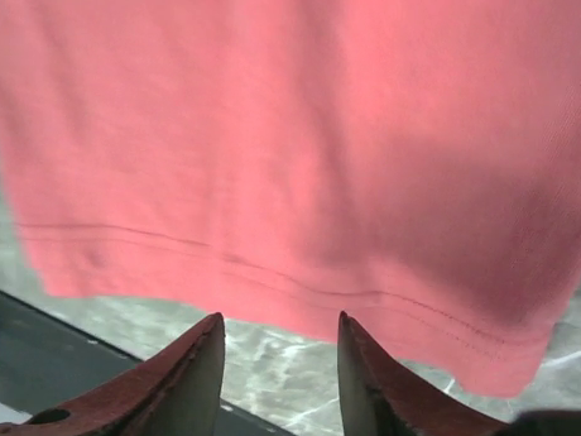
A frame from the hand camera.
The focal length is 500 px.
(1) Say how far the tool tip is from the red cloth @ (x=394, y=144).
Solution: 0.066 meters
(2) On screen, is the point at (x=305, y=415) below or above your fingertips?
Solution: below
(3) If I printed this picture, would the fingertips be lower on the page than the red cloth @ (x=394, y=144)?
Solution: yes
